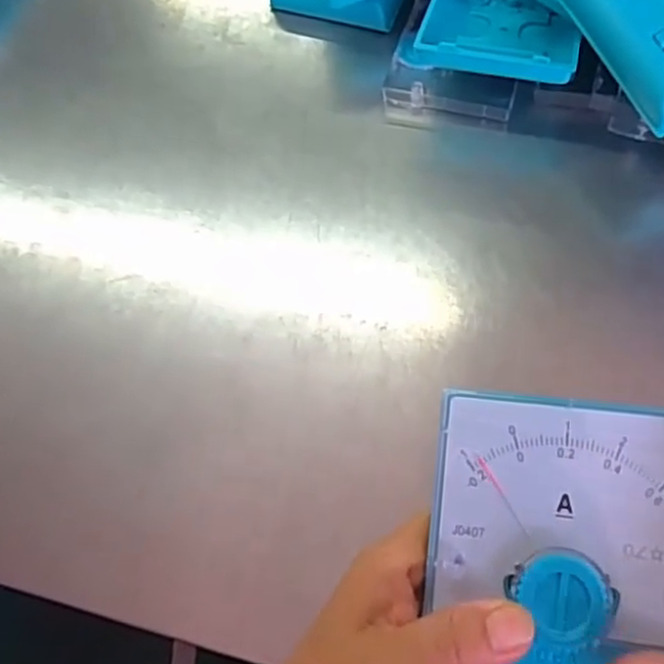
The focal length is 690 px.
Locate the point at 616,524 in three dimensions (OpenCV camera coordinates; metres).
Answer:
(0.107, 0.070, 0.255)

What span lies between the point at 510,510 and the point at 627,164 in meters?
0.26

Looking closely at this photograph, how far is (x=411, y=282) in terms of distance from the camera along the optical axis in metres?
0.39

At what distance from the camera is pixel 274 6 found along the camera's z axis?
1.588ft

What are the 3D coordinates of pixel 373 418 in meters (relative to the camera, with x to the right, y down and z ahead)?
(0.023, 0.042, 0.362)

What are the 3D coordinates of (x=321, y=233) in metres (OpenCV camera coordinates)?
(-0.005, -0.061, 0.409)

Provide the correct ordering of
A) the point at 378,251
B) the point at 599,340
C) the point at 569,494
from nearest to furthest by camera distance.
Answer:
the point at 569,494
the point at 599,340
the point at 378,251

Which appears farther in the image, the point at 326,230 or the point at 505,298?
the point at 326,230

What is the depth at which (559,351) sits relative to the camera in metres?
0.36

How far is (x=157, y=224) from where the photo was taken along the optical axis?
1.413 feet

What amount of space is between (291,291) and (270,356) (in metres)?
0.04

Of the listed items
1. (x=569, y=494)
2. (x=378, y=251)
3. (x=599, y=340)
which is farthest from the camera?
(x=378, y=251)

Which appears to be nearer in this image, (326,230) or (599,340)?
(599,340)

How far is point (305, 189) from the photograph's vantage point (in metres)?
0.42

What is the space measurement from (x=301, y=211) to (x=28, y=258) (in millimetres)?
168

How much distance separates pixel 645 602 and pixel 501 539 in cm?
5.5

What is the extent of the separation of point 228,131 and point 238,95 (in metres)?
0.03

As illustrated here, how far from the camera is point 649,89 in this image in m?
0.33

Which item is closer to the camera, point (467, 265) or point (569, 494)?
point (569, 494)

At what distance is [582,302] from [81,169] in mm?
326

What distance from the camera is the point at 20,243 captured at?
443 mm

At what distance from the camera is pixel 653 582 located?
249mm

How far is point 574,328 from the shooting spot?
36.2cm
